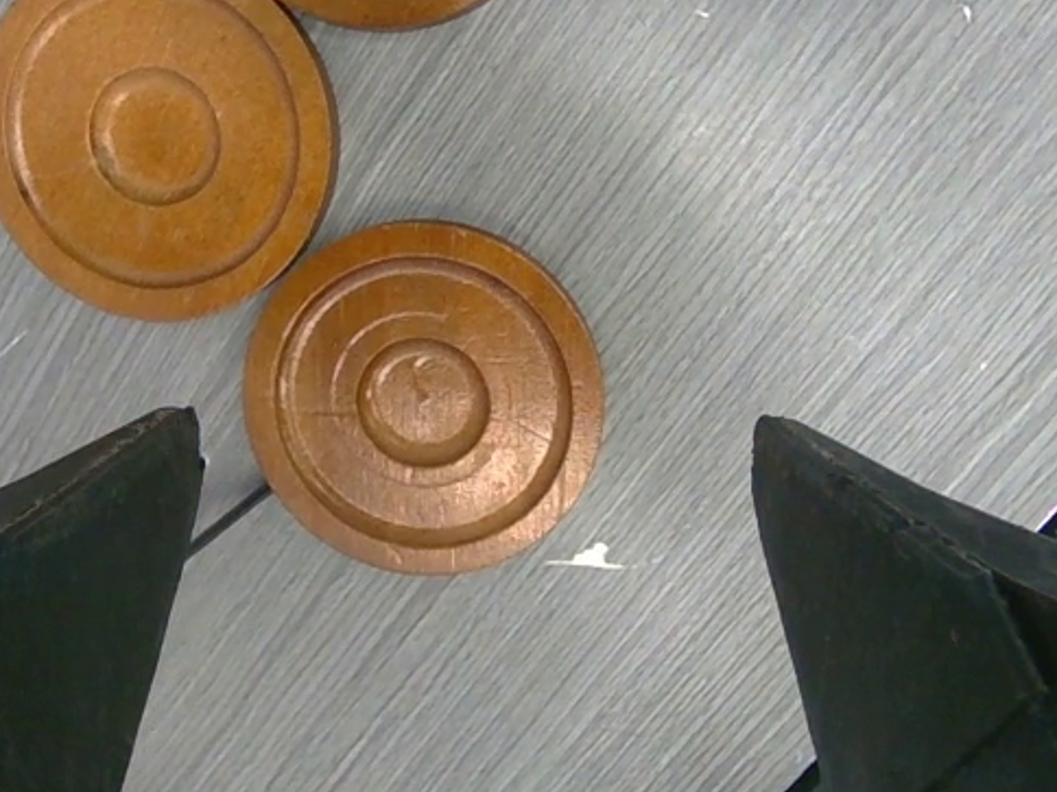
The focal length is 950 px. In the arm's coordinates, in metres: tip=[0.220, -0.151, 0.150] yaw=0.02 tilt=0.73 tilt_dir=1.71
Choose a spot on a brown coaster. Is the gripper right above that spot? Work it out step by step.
Brown coaster: at (151, 88)
Where the gripper would land: (527, 312)
Gap right in the image ~ -0.112 m
Gap up in the image ~ 0.065 m
Image right, in the arm's axes = (cos(yaw), sin(yaw)) = (cos(0.02), sin(0.02)) = (1.000, 0.020)
Image up, in the arm's axes = (-sin(yaw), cos(yaw)) = (-0.020, 1.000)
Move = gap right * image right + gap up * image up = -0.112 * (1.000, 0.020) + 0.065 * (-0.020, 1.000) = (-0.113, 0.063) m
Goal = tip + move = (0.220, -0.151) + (-0.113, 0.063) = (0.107, -0.088) m
Distance to move = sqrt((-0.113)**2 + 0.063**2) = 0.129 m
Lined up (within 0.02 m)? 0.129 >= 0.02, so no
